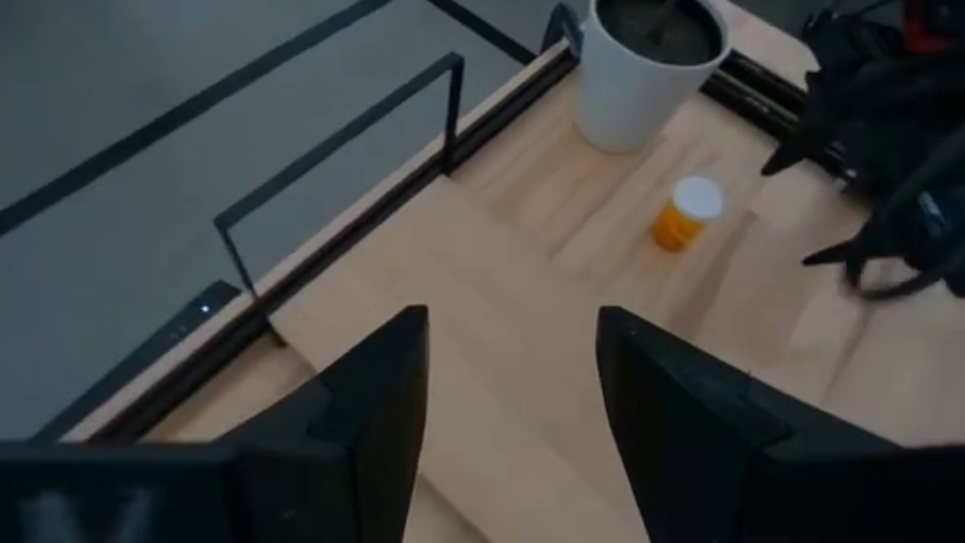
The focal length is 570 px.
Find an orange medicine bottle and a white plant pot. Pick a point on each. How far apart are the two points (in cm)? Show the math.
Orange medicine bottle: pixel (695, 206), depth: about 50.9 cm
White plant pot: pixel (635, 87), depth: about 51.8 cm
Offset in the image plane: about 11.9 cm
Depth offset = 51.8 - 50.9 = 0.9 cm
Distance = sqrt(offset in the image plane^2 + depth offset^2) = sqrt(11.9^2 + 0.9^2) = 11.9 cm
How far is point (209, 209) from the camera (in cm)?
148.8
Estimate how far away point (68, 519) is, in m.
0.03
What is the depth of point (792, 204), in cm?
60.7
